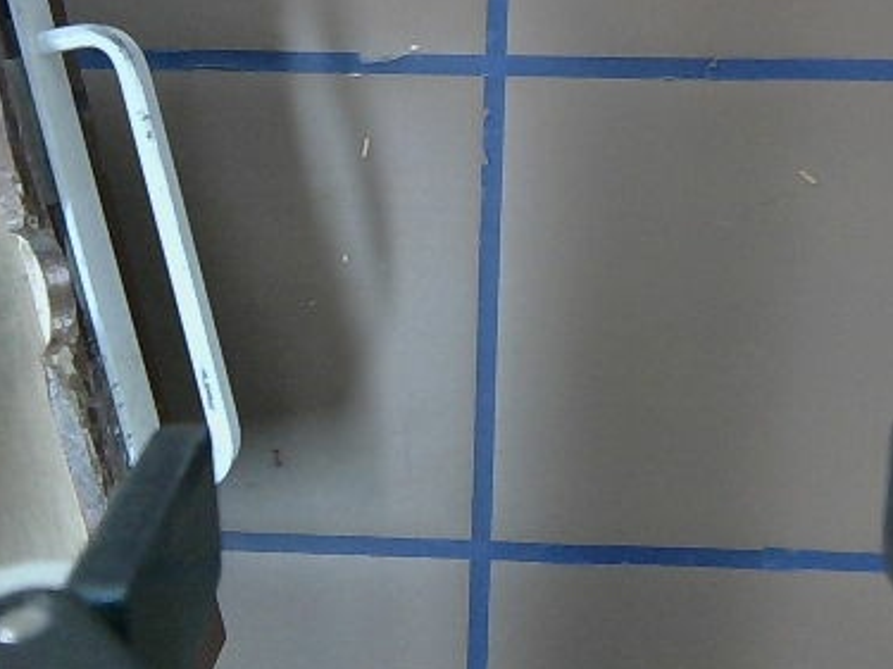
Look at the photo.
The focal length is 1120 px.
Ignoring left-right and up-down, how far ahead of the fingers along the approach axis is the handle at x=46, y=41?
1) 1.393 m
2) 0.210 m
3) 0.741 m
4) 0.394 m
2) 0.210 m
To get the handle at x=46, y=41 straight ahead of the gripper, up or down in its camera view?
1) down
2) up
2) up
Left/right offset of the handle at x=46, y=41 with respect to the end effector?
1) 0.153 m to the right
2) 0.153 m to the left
2) 0.153 m to the left
